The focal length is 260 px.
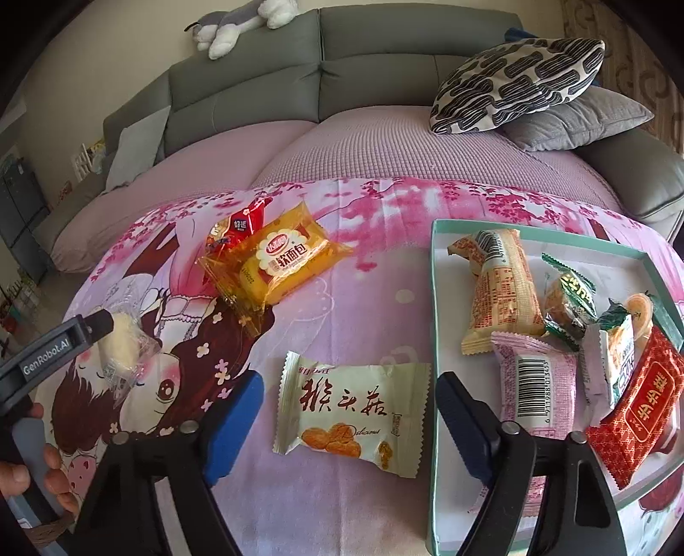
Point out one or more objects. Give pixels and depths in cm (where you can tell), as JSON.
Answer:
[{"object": "red packet", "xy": [242, 225], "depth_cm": 21.3}, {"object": "white snack packet", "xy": [349, 411], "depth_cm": 12.9}, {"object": "patterned cushion", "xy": [517, 81]}, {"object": "teal-rimmed tray", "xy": [433, 364]}, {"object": "yellow bread pack", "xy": [276, 259], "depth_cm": 18.4}]

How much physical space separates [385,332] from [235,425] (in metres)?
0.120

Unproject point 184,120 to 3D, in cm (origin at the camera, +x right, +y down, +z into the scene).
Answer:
(-69.4, -77.6, 75.7)

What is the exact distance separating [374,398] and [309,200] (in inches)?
9.52

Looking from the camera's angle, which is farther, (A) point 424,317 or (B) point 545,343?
(A) point 424,317

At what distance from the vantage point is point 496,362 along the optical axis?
0.482 ft

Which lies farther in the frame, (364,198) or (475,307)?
(364,198)

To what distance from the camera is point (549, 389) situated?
96 millimetres

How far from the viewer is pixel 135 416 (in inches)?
6.02

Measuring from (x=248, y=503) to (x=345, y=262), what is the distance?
0.647 feet

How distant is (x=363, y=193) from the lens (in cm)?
28.8

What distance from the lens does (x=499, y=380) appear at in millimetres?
139

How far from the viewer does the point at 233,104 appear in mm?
707

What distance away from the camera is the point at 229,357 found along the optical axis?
18.0 cm

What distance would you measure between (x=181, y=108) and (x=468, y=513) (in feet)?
4.737

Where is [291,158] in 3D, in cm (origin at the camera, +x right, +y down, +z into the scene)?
(-10.1, -26.2, 42.2)

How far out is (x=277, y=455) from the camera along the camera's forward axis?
13.4 centimetres
